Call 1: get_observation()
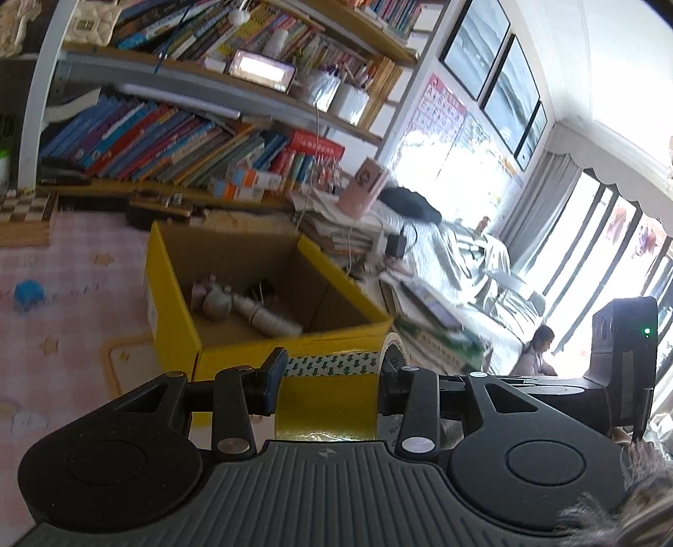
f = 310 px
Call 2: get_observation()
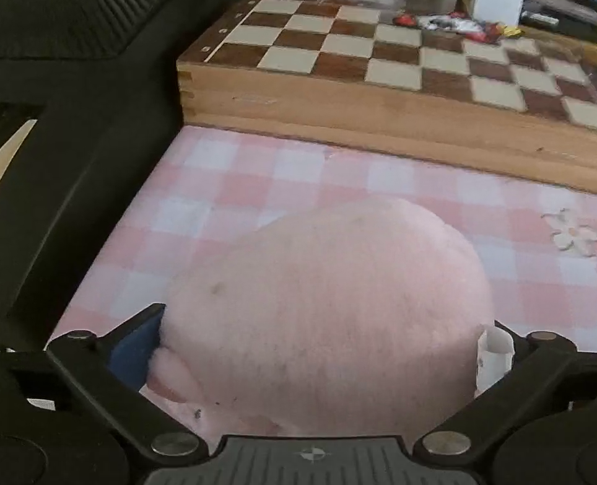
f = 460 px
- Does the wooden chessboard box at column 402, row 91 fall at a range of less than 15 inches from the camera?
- Yes.
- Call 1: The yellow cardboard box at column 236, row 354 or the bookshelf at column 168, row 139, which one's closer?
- The yellow cardboard box.
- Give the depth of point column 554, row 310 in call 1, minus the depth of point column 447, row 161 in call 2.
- 116.5 inches.
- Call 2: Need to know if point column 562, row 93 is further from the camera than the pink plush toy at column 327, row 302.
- Yes.
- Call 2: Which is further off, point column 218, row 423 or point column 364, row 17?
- Point column 364, row 17.
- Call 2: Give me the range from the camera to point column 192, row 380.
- Approximately 4.5 inches.
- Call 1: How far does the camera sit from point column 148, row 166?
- Approximately 24.3 inches.
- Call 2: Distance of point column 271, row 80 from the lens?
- Approximately 9.9 inches.
